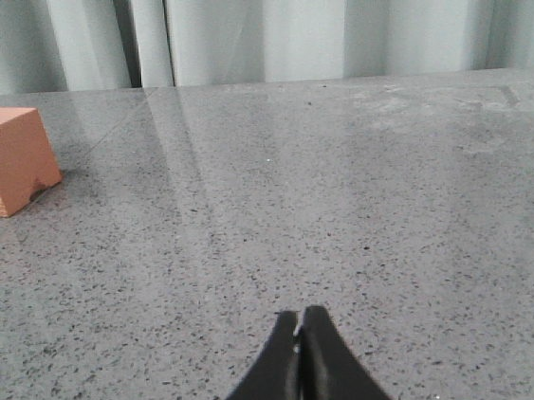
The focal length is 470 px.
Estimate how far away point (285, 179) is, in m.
0.36
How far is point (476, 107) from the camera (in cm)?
48.8
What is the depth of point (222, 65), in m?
0.64
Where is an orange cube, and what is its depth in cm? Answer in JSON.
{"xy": [28, 163], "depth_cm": 34.4}
